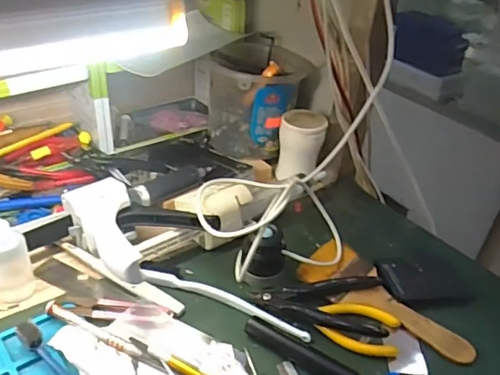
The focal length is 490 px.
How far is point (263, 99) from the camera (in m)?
0.581
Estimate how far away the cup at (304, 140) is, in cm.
60.6
